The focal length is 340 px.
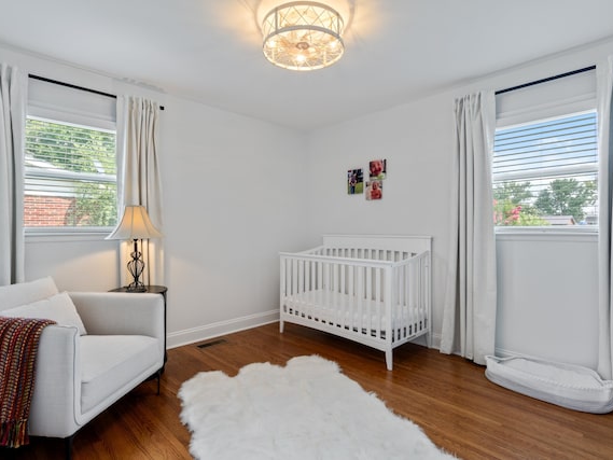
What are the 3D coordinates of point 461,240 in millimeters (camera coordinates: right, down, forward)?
(1270, 88, 2808)

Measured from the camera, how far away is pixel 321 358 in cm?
281

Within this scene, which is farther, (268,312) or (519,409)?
(268,312)

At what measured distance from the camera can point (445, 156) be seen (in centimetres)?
305

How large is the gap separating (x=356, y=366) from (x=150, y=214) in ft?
6.99

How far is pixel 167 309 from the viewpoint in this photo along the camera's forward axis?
9.96ft

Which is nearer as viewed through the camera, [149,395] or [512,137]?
[149,395]

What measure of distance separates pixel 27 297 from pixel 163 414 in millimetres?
1076

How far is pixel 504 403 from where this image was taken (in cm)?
215

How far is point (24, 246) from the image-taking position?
2.30 meters

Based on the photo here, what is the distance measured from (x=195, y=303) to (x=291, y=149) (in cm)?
213

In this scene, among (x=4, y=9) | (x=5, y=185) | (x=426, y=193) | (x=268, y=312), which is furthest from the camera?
(x=268, y=312)

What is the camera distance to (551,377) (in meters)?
2.29

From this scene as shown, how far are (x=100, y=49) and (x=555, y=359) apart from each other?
387cm

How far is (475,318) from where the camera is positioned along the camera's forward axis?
272cm

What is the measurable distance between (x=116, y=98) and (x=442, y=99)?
2789 millimetres

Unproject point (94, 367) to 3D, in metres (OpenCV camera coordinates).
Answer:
(-1.06, 0.69, 1.66)

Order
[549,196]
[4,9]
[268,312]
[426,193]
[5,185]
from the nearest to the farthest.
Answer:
1. [4,9]
2. [5,185]
3. [549,196]
4. [426,193]
5. [268,312]

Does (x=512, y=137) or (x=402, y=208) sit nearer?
(x=512, y=137)

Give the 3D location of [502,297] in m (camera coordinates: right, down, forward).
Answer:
(1.55, 0.54, 2.72)

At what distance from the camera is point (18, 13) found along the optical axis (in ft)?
6.09

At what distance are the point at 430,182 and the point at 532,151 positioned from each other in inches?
31.4

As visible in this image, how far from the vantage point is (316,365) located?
2.64 m
